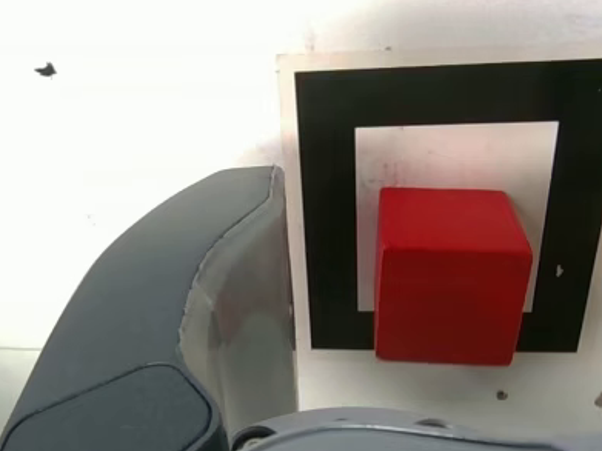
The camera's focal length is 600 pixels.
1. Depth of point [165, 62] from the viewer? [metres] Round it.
Maybe 0.19 metres.
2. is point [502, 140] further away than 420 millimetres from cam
nope
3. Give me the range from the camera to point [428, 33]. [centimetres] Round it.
It's 18 centimetres away.
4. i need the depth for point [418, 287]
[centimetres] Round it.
Approximately 17 centimetres.
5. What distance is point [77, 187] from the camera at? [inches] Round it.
Close to 8 inches.
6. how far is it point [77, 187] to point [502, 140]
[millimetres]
Looks like 143 millimetres.
